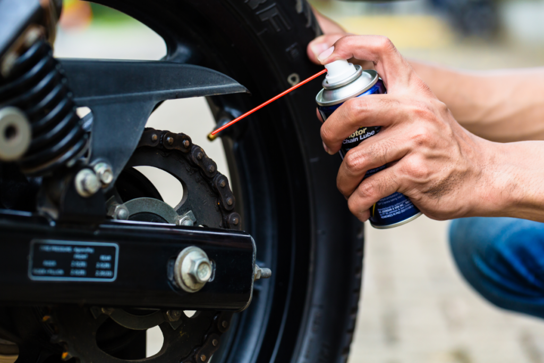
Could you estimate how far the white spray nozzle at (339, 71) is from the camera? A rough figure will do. 62 centimetres or so.
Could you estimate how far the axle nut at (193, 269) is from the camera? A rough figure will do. 57 centimetres or so.
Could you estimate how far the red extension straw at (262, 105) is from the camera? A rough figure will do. 63 centimetres or so.
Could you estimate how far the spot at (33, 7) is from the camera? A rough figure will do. 50 centimetres or so.
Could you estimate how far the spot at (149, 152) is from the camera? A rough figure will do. 61 centimetres or so.
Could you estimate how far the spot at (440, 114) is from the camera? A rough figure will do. 63 centimetres or so.
